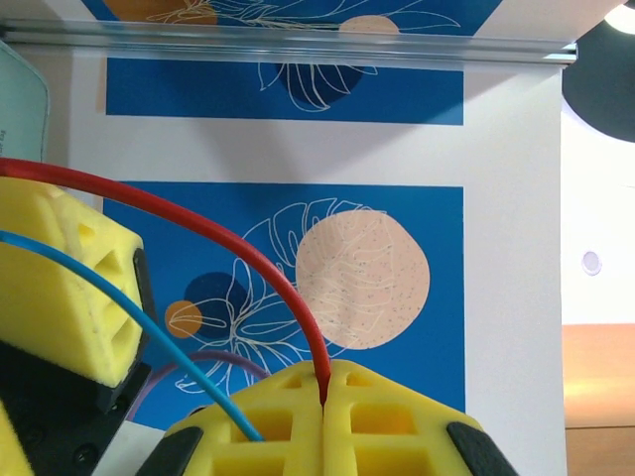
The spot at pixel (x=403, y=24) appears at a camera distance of 62.5 cm.
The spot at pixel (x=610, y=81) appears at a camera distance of 200.9 cm.
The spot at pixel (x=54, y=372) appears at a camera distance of 10.3 cm.
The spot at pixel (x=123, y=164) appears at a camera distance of 64.3 cm.
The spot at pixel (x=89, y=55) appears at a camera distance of 64.5 cm.
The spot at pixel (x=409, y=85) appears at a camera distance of 69.0 cm.
